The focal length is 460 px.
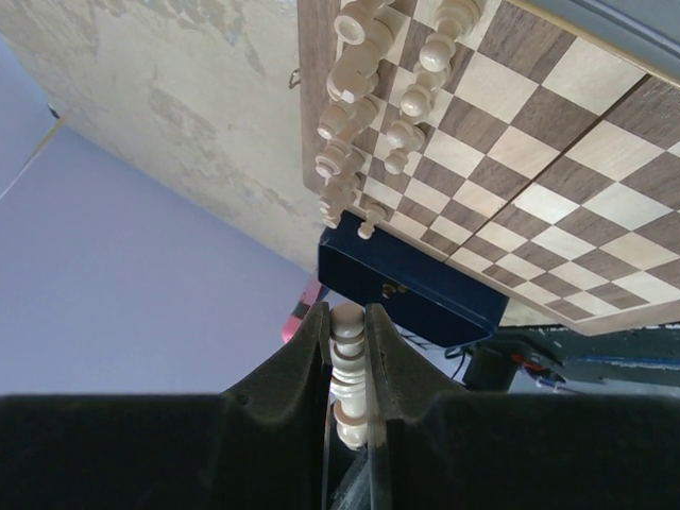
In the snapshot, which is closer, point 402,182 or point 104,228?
point 402,182

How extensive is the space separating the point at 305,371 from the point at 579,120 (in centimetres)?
17.0

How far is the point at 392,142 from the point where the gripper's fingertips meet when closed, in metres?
0.146

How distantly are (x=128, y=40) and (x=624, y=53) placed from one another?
0.397m

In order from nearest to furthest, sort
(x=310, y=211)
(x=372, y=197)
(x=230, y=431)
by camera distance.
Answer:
(x=230, y=431) < (x=372, y=197) < (x=310, y=211)

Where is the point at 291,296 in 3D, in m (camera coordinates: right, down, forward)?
(-0.090, 0.079, 0.871)

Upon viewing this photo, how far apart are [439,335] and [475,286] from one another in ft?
0.605

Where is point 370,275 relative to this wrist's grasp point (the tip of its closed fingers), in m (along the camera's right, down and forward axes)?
(0.036, 0.009, 0.444)

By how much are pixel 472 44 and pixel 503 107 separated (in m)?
0.036

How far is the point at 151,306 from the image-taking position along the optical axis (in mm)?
816

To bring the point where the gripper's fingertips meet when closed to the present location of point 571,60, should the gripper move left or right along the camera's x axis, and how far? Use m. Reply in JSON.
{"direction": "right", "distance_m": 0.083}

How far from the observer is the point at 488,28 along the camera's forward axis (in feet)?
0.577

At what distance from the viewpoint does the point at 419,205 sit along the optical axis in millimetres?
337

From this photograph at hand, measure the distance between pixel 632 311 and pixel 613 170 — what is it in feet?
0.517

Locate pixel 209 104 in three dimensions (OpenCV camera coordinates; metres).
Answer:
(-0.120, -0.138, 0.430)

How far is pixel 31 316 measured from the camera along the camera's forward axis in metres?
0.774

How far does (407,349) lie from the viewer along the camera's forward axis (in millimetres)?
99

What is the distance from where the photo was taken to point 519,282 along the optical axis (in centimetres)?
36.7

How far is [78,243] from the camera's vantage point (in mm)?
807

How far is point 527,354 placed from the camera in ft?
1.917

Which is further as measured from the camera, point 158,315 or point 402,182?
point 158,315

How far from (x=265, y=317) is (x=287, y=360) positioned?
2.554ft

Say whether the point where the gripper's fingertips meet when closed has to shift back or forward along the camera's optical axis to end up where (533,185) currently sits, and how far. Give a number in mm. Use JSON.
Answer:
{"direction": "forward", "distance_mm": 98}

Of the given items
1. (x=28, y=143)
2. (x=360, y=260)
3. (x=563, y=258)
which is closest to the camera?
(x=563, y=258)

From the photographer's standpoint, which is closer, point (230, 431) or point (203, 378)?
point (230, 431)

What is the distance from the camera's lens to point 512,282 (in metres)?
0.374

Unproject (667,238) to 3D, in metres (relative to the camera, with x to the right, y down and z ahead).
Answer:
(0.168, -0.008, 0.230)
